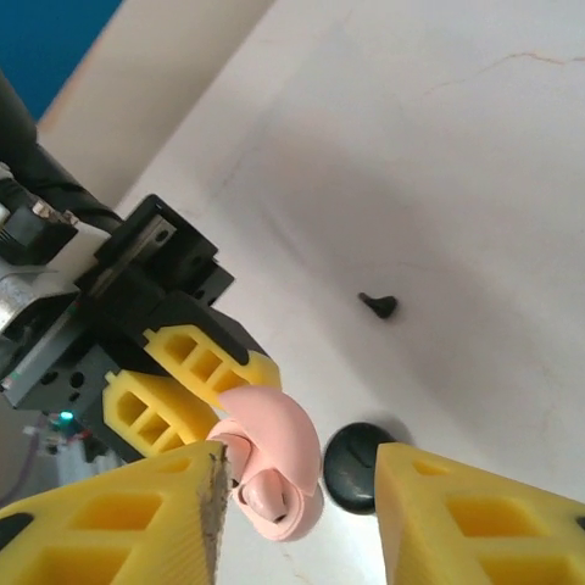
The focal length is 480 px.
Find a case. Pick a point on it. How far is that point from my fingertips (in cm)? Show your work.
Where the fingertips would meet: pixel (301, 464), depth ≈ 9.4 cm
Case: pixel (273, 469), depth ≈ 14.9 cm
Forward = object depth − fingertip depth = 14.9 − 9.4 = 5.5 cm
Right of the fingertips ≈ -0.8 cm
Down from the fingertips ≈ 2.2 cm
Distance = √(forward² + right² + down²) = √(5.5² + (-0.8)² + 2.2²) = 6.0 cm
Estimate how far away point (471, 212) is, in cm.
30.4
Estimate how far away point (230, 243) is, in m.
0.460
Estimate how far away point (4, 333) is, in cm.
12.5
